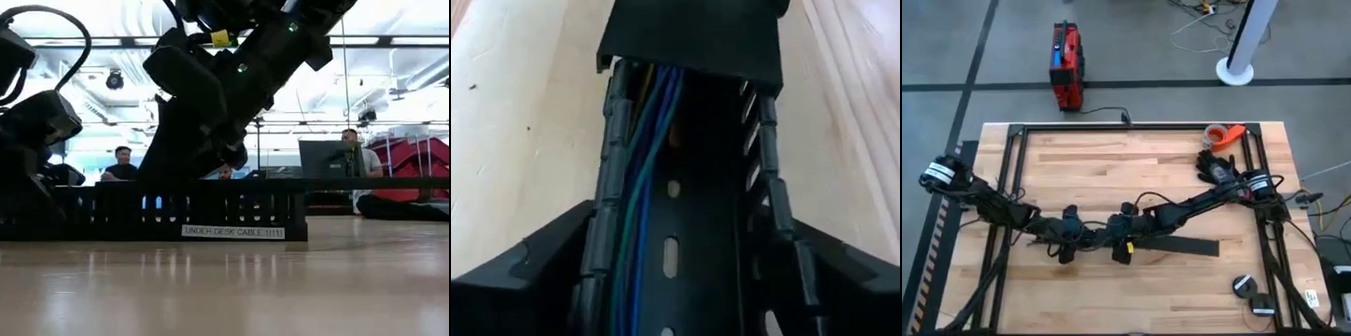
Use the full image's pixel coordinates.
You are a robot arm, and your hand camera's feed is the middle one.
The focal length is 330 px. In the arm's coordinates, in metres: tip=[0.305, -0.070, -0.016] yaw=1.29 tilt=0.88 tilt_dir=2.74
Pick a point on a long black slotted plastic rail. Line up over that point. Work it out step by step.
Long black slotted plastic rail: at (690, 224)
Spot straight below the gripper: (673, 214)
Offset right in the picture ≈ 0.006 m
Offset up in the picture ≈ -0.005 m
Picture right, in the arm's axes = (cos(yaw), sin(yaw)) = (cos(1.29), sin(1.29)) = (0.277, 0.961)
Picture up, in the arm's axes = (-sin(yaw), cos(yaw)) = (-0.961, 0.277)
Move = offset right · picture right + offset up · picture up = 0.006 · (0.277, 0.961) + (-0.005) · (-0.961, 0.277) = (0.006, 0.004) m
New position = tip + move = (0.305, -0.070) + (0.006, 0.004) = (0.311, -0.066) m
Length of the move = √(0.006² + 0.004²) = 0.007 m
Lined up before the move (within 0.02 m)? 0.007 < 0.02, so yes
